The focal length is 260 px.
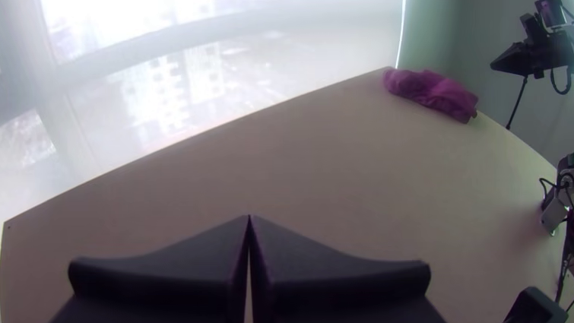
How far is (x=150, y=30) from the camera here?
456mm

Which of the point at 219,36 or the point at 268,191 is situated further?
the point at 219,36

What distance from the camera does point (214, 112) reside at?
2.201ft

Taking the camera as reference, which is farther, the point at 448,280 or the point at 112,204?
the point at 112,204

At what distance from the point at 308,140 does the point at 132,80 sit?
40.5cm

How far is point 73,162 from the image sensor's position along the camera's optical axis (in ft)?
1.561

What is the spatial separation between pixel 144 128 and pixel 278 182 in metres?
0.378

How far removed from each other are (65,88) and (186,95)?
298 mm

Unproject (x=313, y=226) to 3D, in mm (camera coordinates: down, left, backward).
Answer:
(91, -39, -361)

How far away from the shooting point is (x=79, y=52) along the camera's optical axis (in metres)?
0.375

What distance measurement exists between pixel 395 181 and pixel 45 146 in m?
0.737

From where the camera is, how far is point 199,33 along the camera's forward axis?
1.741ft

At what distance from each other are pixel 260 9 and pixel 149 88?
0.343m

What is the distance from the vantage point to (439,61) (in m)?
1.409

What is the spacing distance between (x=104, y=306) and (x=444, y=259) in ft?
1.316

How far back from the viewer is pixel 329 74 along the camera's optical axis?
2.863ft

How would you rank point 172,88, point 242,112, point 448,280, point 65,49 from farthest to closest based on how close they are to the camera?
point 242,112
point 172,88
point 65,49
point 448,280

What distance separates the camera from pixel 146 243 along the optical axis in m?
0.320

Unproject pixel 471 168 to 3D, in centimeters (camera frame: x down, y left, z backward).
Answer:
(1.7, -39.6, -45.7)

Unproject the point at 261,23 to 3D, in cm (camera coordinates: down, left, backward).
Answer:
(-35.9, 5.6, -61.7)

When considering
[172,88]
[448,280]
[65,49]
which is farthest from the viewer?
[172,88]

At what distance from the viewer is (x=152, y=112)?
560 millimetres

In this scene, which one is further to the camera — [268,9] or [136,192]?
[268,9]
